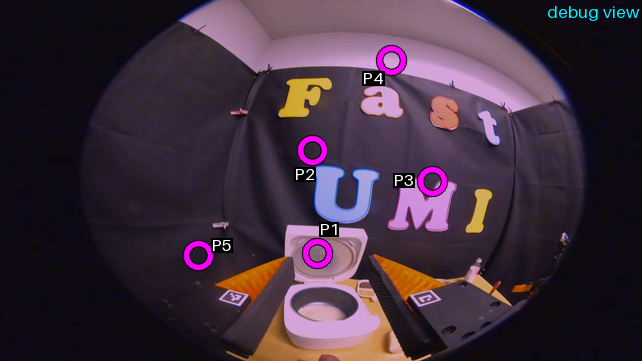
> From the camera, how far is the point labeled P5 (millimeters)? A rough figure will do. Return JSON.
{"value_mm": 642}
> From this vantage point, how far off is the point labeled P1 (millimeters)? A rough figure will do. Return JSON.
{"value_mm": 455}
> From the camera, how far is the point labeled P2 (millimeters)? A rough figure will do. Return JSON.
{"value_mm": 853}
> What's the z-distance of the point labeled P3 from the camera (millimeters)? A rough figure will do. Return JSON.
{"value_mm": 710}
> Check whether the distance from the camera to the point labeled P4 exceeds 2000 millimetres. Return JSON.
{"value": false}
